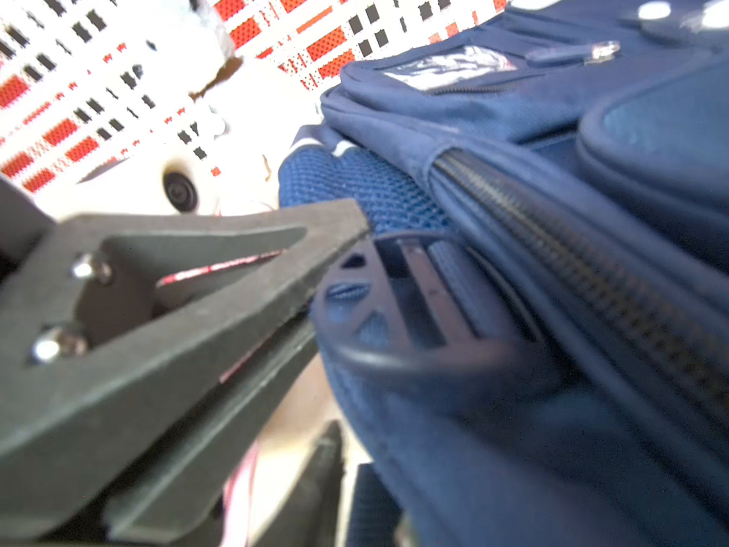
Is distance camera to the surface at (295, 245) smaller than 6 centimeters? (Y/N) N
